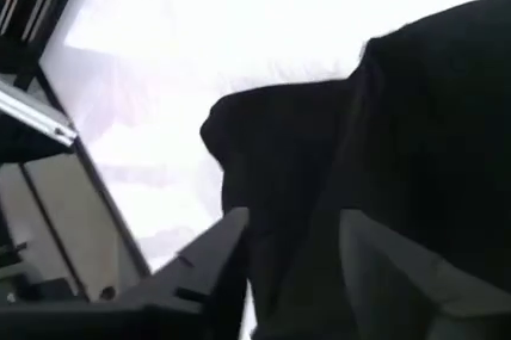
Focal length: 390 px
Q1. How far away from the viewer does the black cloth @ column 468, row 140 sit? Tell me briefly.
A1. 0.214m from the camera.

Q2. what sideways move puts the gripper in line with the black cloth @ column 468, row 140? Tell me briefly.
A2. Looks like 0.107m right.

